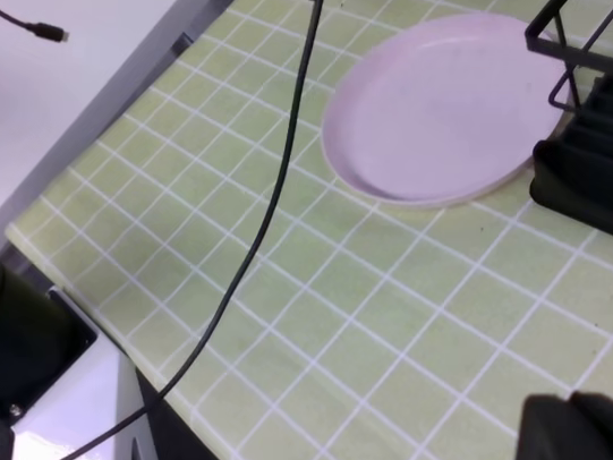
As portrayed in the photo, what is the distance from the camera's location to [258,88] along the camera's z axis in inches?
27.11

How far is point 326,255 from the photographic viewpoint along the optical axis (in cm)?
55.7

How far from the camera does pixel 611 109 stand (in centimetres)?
50.6

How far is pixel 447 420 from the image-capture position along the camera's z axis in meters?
0.455

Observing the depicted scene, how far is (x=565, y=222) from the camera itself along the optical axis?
0.495 meters

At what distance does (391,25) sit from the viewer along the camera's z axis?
66.2 centimetres

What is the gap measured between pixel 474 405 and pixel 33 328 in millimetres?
356

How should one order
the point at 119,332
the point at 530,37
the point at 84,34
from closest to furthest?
the point at 530,37, the point at 119,332, the point at 84,34

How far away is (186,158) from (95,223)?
112 mm

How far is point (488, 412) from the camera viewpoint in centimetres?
44.7

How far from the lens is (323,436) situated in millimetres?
481

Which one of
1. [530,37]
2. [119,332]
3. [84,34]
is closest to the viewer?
[530,37]

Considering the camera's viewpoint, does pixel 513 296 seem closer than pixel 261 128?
Yes

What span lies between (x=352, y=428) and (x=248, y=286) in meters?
0.156

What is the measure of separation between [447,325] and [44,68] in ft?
1.952

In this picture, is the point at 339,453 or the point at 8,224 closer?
the point at 339,453

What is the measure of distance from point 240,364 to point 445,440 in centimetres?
17.0

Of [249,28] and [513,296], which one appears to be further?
[249,28]

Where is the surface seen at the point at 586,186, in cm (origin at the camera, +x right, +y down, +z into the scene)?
(19.1, -2.9, 48.3)

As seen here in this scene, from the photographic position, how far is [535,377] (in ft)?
1.469

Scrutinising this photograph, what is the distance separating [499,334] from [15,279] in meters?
0.384

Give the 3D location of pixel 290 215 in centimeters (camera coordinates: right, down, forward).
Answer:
(-1.4, -1.2, 59.2)

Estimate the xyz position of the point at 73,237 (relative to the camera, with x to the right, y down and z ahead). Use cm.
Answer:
(-23.3, 0.7, 68.4)
